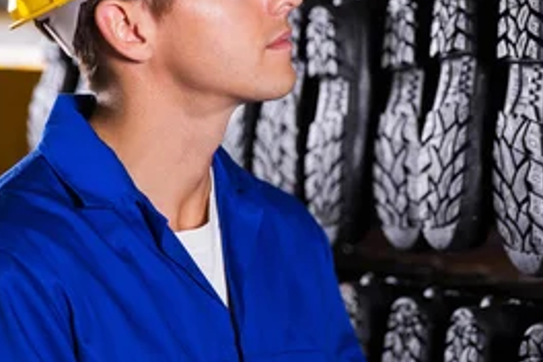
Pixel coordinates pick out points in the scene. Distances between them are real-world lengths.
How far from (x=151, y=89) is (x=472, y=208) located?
0.91 meters

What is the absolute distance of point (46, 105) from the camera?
3.66 m

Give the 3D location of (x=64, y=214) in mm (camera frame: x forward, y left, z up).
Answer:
(1478, 203, -33)

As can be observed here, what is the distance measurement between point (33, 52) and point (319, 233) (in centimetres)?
1002

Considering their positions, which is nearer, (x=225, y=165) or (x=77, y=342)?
(x=77, y=342)

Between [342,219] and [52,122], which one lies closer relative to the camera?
[52,122]

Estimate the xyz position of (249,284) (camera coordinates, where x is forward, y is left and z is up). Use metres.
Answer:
(1.60, 0.02, -0.11)

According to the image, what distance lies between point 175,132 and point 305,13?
118 centimetres

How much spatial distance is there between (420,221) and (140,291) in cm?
109

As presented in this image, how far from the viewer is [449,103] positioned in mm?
2397

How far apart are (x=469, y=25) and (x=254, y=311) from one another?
0.94 m

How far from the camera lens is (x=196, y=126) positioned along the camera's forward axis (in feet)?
5.31

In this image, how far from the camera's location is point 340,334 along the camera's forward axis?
5.75 ft

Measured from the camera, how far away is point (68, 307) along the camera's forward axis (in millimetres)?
1435

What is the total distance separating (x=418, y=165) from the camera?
2.49 m

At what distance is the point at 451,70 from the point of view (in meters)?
2.41

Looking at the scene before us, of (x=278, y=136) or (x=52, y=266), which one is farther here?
(x=278, y=136)

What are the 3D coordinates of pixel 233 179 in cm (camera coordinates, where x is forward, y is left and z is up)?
(171, 4, 0)

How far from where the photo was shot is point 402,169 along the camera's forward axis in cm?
255

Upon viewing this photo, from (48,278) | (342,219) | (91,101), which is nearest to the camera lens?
(48,278)

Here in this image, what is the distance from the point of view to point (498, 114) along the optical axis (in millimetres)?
2294

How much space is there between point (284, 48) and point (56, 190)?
0.29m

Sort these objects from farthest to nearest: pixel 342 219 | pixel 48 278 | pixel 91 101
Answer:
pixel 342 219, pixel 91 101, pixel 48 278
